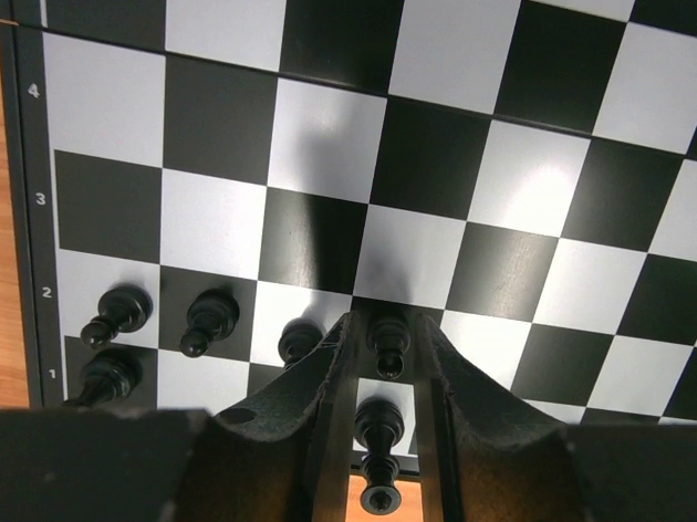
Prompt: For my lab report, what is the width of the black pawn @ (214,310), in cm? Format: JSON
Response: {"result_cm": 1.4}

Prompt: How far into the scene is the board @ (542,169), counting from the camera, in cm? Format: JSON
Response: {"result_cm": 14.8}

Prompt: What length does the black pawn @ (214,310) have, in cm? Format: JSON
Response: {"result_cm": 2.4}

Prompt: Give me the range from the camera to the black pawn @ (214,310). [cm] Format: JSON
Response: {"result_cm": 15.4}

